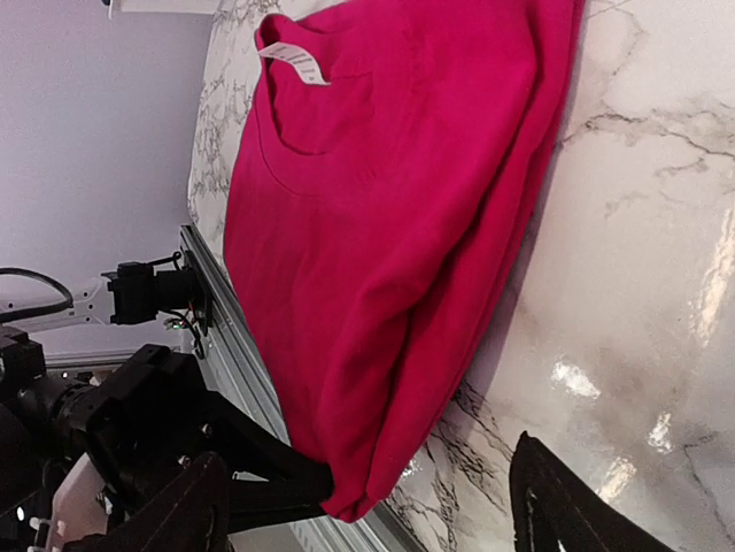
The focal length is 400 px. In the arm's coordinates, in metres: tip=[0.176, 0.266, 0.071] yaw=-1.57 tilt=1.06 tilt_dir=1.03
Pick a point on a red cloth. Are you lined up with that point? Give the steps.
Red cloth: at (386, 183)
Going straight down, the gripper lands at: (511, 416)
Gap right in the picture ≈ -0.042 m
Gap up in the picture ≈ 0.088 m
Picture right, in the arm's axes = (cos(yaw), sin(yaw)) = (cos(-1.57), sin(-1.57)) = (0.001, -1.000)
Picture up, in the arm's axes = (-sin(yaw), cos(yaw)) = (1.000, 0.001)
Move = gap right * picture right + gap up * picture up = -0.042 * (0.001, -1.000) + 0.088 * (1.000, 0.001) = (0.088, 0.042) m
Target = tip + move = (0.176, 0.266) + (0.088, 0.042) = (0.264, 0.308) m
Distance to move = sqrt(0.088^2 + 0.042^2) = 0.098 m
Lined up (within 0.02 m)? 0.098 >= 0.02, so no
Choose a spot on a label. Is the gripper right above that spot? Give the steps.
Label: at (287, 52)
Going straight down, the gripper lands at: (511, 416)
Gap right in the picture ≈ -0.089 m
Gap up in the picture ≈ 0.166 m
Picture right, in the arm's axes = (cos(yaw), sin(yaw)) = (cos(-1.57), sin(-1.57)) = (0.001, -1.000)
Picture up, in the arm's axes = (-sin(yaw), cos(yaw)) = (1.000, 0.001)
Move = gap right * picture right + gap up * picture up = -0.089 * (0.001, -1.000) + 0.166 * (1.000, 0.001) = (0.166, 0.089) m
Target = tip + move = (0.176, 0.266) + (0.166, 0.089) = (0.342, 0.355) m
Distance to move = sqrt(0.166^2 + 0.089^2) = 0.188 m
Lined up (within 0.02 m)? 0.188 >= 0.02, so no
